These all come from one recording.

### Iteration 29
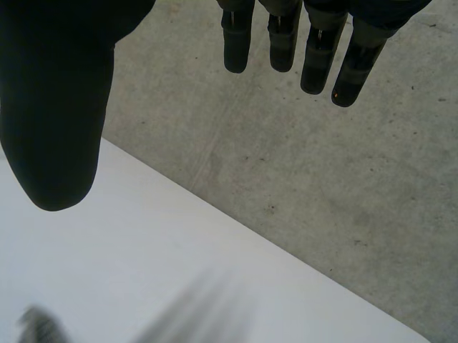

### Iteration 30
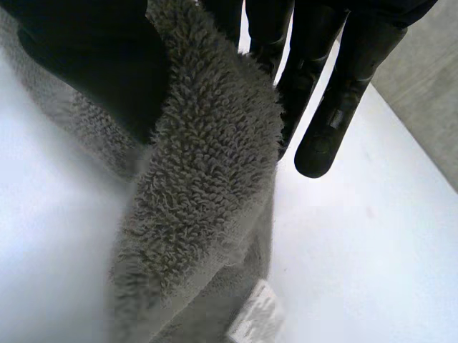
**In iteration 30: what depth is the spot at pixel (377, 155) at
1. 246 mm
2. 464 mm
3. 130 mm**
2

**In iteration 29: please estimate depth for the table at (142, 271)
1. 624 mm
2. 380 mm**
2

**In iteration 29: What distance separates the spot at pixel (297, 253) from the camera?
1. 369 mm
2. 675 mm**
2

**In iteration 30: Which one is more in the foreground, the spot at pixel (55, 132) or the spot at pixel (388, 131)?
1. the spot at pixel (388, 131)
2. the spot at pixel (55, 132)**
2

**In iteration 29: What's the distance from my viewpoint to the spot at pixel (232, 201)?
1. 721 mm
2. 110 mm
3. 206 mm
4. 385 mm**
1

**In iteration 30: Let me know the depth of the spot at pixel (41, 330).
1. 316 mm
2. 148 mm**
2

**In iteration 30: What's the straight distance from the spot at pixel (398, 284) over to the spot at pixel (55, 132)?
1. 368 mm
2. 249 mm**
1

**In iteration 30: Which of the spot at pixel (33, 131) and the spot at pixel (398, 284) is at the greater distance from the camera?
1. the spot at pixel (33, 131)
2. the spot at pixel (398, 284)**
2

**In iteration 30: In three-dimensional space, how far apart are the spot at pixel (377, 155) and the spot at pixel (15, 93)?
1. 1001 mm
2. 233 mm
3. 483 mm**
3

